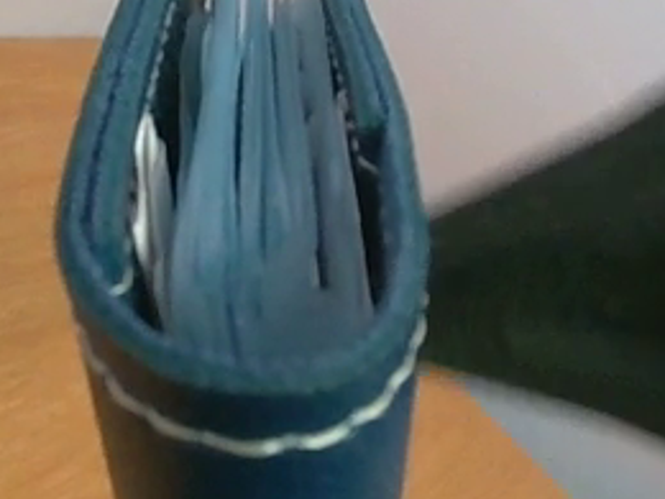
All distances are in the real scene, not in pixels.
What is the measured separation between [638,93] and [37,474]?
0.49m

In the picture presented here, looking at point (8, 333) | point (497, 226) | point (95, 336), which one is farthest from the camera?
point (8, 333)

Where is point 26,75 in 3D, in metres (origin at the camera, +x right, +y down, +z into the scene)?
(-0.238, -0.135, 0.762)

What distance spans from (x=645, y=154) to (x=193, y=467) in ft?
0.29

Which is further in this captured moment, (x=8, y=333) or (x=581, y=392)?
(x=8, y=333)

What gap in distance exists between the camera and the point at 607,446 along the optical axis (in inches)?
31.58

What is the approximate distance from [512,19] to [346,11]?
2.381ft

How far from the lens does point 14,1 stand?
2.514 ft

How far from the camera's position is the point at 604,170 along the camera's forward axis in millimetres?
119

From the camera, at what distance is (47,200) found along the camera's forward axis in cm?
65.8

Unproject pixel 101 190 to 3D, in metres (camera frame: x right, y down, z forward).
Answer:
(-0.012, -0.003, 0.052)

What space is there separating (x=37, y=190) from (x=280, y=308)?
636 mm

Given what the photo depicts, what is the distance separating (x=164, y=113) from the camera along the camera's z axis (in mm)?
64

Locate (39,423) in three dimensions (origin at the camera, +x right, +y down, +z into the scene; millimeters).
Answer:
(-152, 90, 508)

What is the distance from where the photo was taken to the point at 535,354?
0.13m

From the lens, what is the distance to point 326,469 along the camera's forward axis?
0.149 feet

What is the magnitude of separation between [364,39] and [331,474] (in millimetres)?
34

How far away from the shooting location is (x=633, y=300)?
0.12 m

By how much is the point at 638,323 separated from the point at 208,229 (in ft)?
0.28

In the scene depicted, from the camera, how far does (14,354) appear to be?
21.03 inches

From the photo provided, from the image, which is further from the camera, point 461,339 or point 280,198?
point 461,339

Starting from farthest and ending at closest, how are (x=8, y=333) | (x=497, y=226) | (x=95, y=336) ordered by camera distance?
(x=8, y=333)
(x=497, y=226)
(x=95, y=336)
